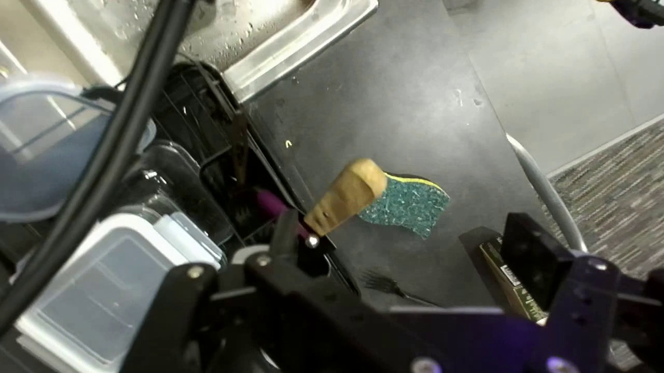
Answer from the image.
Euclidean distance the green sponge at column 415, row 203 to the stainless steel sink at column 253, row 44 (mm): 326
